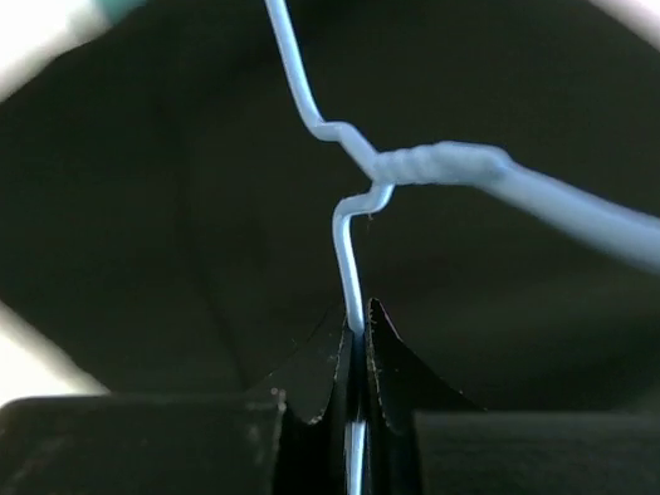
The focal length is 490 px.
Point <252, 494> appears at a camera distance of 31 mm.
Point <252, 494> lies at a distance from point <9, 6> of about 520 mm.
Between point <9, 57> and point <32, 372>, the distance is 266 mm.
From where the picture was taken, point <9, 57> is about 419 mm away.
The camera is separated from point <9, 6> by 423 mm.
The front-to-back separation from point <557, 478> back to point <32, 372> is 397 mm.
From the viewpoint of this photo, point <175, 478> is 31 mm away.
